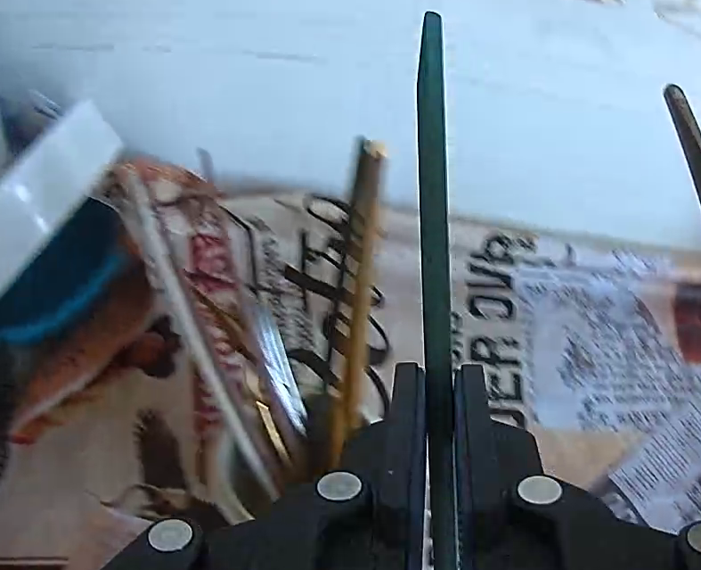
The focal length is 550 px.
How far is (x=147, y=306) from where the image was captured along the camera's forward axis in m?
0.384

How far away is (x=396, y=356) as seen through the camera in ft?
1.350

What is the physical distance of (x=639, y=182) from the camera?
0.405 m

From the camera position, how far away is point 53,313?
0.348 m

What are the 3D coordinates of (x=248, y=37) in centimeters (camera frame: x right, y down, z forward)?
(-7.8, -17.5, 36.2)

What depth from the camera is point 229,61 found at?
14.88 inches

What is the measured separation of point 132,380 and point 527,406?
29.2 cm

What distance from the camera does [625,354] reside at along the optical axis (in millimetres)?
419

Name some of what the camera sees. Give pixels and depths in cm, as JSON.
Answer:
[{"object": "wooden chopstick", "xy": [358, 284], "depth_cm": 25.6}, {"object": "white utensil cup", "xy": [242, 476], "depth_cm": 25.8}, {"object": "teal chopstick", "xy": [434, 221], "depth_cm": 13.7}]

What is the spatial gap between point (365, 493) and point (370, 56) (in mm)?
342

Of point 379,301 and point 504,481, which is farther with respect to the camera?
point 379,301

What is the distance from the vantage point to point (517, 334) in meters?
0.430

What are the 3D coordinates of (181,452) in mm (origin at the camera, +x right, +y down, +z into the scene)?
(-116, 112, 346)

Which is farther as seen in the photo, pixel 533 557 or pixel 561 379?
pixel 561 379

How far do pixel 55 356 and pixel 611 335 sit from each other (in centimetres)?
44.6

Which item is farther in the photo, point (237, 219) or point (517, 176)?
point (237, 219)

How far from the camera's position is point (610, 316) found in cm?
44.7

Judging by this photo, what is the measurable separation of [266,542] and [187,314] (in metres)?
0.182
